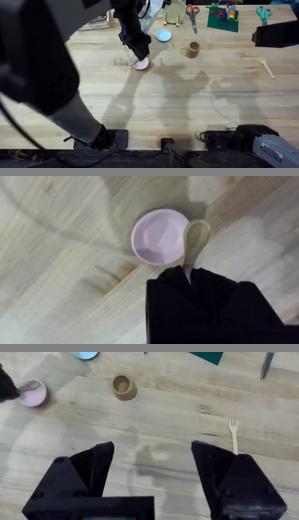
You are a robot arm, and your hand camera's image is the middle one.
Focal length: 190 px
straight-line distance the spoon located at column 194, row 240 to the surface at column 128, row 288: 14.5 cm
farther from viewpoint the spoon located at column 194, row 240 vs the surface at column 46, row 254: The surface at column 46, row 254
the surface at column 128, row 288 minus the surface at column 206, row 201 depth: 5.9 cm
depth to the surface at column 280, row 176: 23.2 cm
the surface at column 17, row 179 camera distance: 19.1 cm
farther target (the surface at column 161, row 200, the surface at column 245, row 307): The surface at column 161, row 200
dist the surface at column 161, row 200 to the surface at column 17, row 179: 15.5 cm
point-to-point distance the surface at column 280, row 176–the surface at column 206, row 201: 9.1 cm
